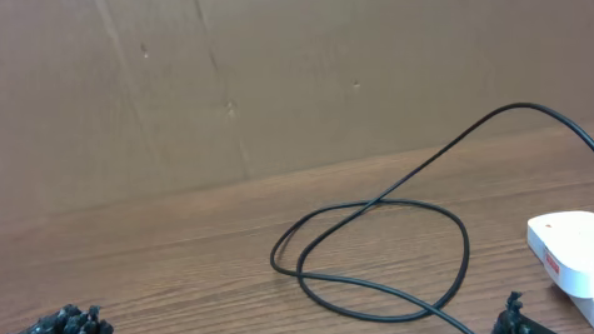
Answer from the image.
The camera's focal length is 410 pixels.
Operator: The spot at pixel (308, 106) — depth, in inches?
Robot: I'd say 24.0 inches.
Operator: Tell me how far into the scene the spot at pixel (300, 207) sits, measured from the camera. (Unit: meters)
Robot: Approximately 0.536 meters.
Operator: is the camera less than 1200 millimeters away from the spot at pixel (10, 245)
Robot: yes
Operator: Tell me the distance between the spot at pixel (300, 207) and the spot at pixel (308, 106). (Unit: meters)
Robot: About 0.161 meters.
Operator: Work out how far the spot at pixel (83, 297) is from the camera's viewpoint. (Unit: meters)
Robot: That's 0.462 meters.
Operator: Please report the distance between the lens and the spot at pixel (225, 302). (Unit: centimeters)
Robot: 39.6 centimeters from the camera.
